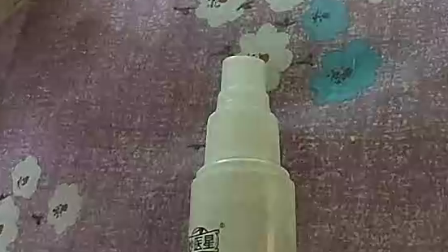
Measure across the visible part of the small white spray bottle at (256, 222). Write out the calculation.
Actual size ≈ 2.7 cm
Edge pixels: (189, 222), (297, 223)
Size in pixels = √((297 - 189)² + (223 - 222)²) = 108 px
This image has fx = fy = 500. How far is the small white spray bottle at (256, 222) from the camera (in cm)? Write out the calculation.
Depth = focal length × actual size / size in pixels = 500 × 2.7 / 108 = 12.5 cm
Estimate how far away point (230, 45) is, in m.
0.187
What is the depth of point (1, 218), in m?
0.195
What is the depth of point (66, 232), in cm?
18.0
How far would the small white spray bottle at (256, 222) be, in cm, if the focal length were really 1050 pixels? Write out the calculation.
Depth = focal length × actual size / size in pixels = 1050 × 2.7 / 108 = 26.2 cm
